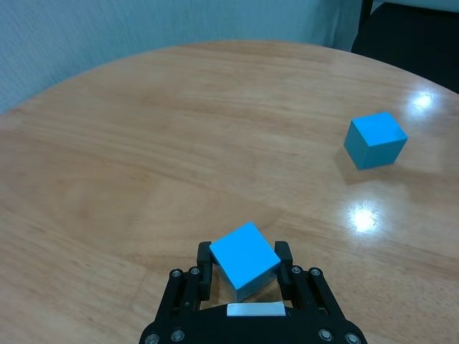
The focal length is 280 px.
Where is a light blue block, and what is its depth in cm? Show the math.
Location: (244, 260)
Endpoints: (231, 232), (261, 286)
Apparent size = sqrt((261 - 231)^2 + (286 - 232)^2) = 62 px
Actual size ≈ 3.6 cm
Depth = focal length * actual size / apparent size = 280 * 3.6 / 62 = 16.3 cm
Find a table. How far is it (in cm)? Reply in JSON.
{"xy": [144, 158], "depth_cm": 26.2}
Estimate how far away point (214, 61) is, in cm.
34.3
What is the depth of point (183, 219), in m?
0.219
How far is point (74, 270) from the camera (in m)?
0.204
